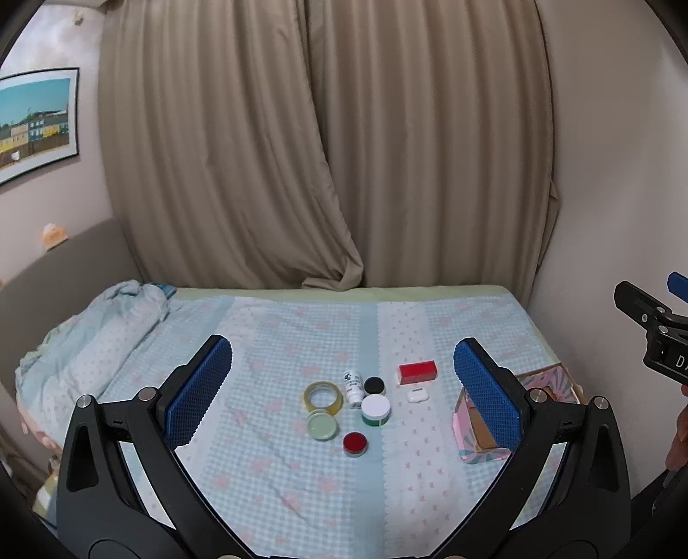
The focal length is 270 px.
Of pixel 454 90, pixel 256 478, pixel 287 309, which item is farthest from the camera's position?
pixel 287 309

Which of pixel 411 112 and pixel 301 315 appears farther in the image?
pixel 301 315

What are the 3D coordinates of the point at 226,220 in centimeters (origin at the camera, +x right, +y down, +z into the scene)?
(-46.5, -19.0, 97.9)

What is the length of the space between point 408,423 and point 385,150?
2.851 feet

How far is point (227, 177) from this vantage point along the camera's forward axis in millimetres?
933

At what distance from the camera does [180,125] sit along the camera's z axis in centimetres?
84.0

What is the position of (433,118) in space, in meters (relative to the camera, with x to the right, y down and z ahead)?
(0.318, -0.523, 0.782)

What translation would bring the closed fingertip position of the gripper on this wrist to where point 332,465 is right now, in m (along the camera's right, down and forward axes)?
(-0.024, 0.435, 0.373)

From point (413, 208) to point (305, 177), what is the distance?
415 mm

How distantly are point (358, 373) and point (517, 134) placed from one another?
38.90 inches

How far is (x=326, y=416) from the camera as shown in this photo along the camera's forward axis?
2.019 feet

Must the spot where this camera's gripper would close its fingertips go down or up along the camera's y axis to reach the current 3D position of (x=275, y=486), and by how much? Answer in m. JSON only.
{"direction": "down", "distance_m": 0.472}

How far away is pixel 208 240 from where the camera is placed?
3.433 ft

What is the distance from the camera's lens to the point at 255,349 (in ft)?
2.834

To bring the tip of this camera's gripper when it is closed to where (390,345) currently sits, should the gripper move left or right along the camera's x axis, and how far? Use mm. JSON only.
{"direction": "right", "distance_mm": 158}

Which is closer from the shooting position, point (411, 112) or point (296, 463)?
point (296, 463)

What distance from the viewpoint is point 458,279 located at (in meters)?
1.094

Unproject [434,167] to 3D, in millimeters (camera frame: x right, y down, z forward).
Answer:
(328, -360, 866)

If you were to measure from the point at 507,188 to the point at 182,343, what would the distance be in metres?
1.405

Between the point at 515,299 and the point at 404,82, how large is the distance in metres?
0.967

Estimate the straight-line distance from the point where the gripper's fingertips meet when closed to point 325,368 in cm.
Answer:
71.3

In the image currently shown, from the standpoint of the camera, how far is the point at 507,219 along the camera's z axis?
0.905 metres

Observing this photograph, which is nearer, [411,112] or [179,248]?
[411,112]

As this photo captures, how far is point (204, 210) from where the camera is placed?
0.985m

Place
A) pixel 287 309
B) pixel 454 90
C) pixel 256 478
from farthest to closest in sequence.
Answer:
pixel 287 309, pixel 454 90, pixel 256 478

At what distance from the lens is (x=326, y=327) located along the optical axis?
950 millimetres

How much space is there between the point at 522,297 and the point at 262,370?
3.661ft
